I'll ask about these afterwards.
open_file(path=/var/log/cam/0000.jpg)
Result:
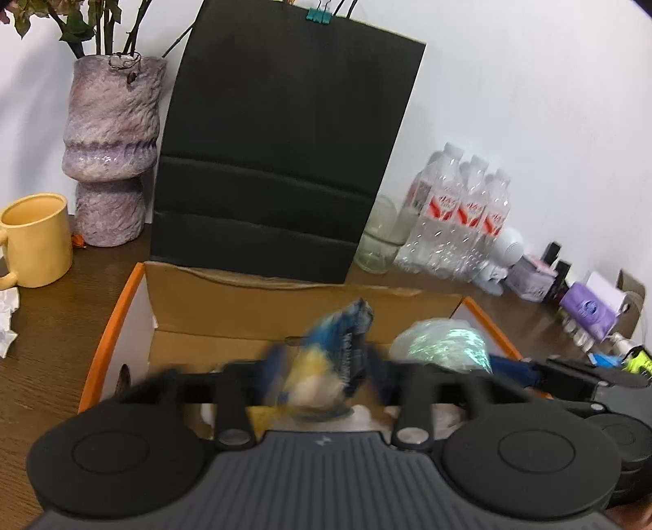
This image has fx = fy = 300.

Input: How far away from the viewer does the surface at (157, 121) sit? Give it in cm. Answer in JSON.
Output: {"value_cm": 30.3}
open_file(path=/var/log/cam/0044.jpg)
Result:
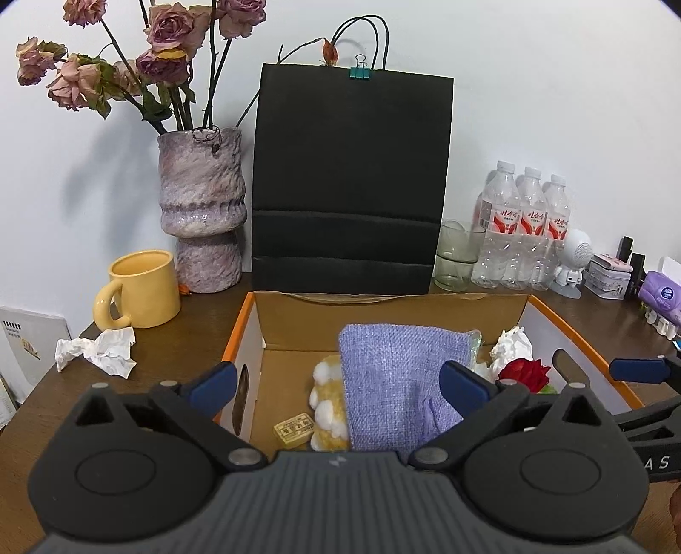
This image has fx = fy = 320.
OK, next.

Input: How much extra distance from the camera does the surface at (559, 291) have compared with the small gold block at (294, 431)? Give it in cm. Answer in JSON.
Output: {"value_cm": 30.1}
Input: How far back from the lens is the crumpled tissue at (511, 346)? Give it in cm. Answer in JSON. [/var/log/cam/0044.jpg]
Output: {"value_cm": 30.9}
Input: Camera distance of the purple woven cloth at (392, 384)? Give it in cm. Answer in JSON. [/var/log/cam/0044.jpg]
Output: {"value_cm": 17.9}
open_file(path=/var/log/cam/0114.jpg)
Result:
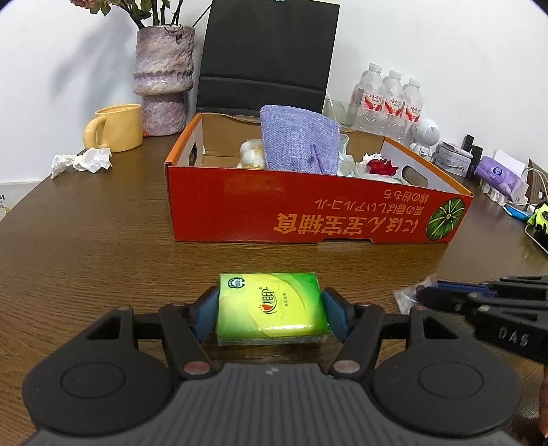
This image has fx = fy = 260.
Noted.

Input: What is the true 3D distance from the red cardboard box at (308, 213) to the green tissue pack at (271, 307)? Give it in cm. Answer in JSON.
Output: {"value_cm": 9.6}
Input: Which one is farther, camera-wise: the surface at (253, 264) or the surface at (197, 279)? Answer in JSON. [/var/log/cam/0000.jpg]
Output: {"value": "surface at (253, 264)"}
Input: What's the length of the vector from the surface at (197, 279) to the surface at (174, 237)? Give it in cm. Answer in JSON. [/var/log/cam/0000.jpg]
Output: {"value_cm": 13.0}
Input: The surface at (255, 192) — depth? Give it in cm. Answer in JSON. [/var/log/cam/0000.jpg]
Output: {"value_cm": 32.6}
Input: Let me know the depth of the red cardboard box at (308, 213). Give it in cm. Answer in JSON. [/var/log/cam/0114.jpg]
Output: {"value_cm": 21.3}
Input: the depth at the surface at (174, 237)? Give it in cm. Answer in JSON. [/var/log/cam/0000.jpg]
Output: {"value_cm": 32.6}
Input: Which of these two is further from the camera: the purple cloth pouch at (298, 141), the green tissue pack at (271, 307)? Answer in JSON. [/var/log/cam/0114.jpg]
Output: {"value": "purple cloth pouch"}
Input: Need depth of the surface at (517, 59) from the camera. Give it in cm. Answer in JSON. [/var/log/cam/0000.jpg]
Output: {"value_cm": 36.8}
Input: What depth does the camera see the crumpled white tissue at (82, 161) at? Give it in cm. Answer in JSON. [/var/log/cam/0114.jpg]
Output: {"value_cm": 30.6}
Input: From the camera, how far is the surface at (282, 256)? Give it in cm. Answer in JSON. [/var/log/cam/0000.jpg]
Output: {"value_cm": 37.1}
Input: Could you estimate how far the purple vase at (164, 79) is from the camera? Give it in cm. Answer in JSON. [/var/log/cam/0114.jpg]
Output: {"value_cm": 40.5}
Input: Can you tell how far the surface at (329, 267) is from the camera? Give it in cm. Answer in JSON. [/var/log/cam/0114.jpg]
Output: {"value_cm": 21.5}
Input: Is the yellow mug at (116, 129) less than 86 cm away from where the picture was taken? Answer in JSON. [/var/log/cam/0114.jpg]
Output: {"value": true}
